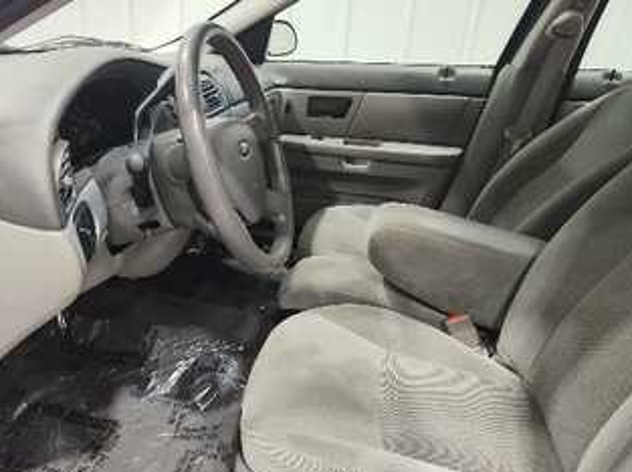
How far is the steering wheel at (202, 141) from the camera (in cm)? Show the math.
Endpoints: (197, 24), (269, 277)
Actual size ≈ 41.4 cm
Size in the image = sqrt((269 - 197)^2 + (277 - 24)^2) = 263 px
Focal length ≈ 540 px
Depth = focal length * actual size / size in the image = 540 * 41.4 / 263 = 85.0 cm
